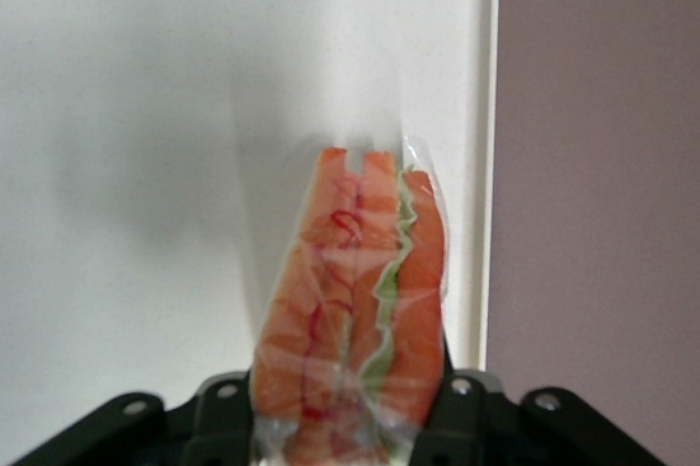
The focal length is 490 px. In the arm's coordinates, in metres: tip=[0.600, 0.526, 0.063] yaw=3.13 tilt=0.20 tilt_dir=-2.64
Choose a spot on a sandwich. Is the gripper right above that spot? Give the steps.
Sandwich: at (356, 295)
Spot straight below the gripper: (362, 342)
Error right in the image: about -0.003 m
Error up in the image: about 0.022 m
Image right, in the arm's axes = (cos(yaw), sin(yaw)) = (cos(3.13), sin(3.13)) = (-1.000, 0.012)
Image up, in the arm's axes = (-sin(yaw), cos(yaw)) = (-0.012, -1.000)
Move = error right * image right + error up * image up = -0.003 * (-1.000, 0.012) + 0.022 * (-0.012, -1.000) = (0.003, -0.022) m
Target = tip + move = (0.600, 0.526) + (0.003, -0.022) = (0.603, 0.504) m
Length of the move = sqrt(0.003^2 + (-0.022)^2) = 0.022 m
Lined up (within 0.02 m)? 0.022 >= 0.02, so no
